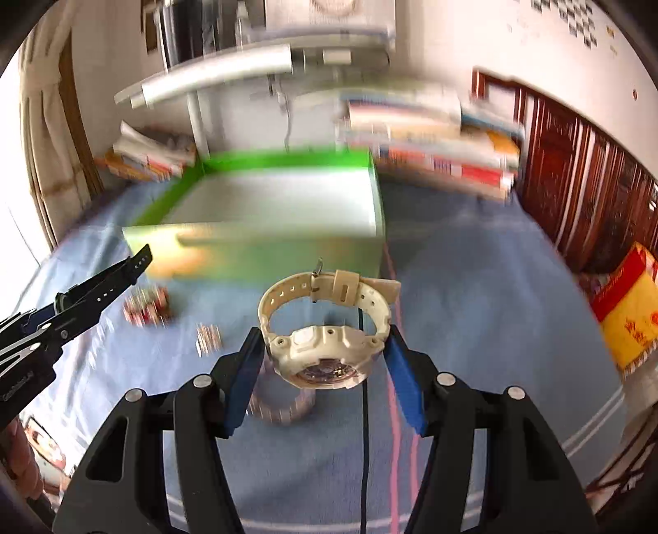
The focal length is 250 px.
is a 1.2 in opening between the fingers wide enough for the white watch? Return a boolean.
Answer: false
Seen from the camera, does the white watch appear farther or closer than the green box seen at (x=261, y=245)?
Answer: closer
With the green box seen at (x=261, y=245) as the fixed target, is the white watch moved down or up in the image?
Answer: up
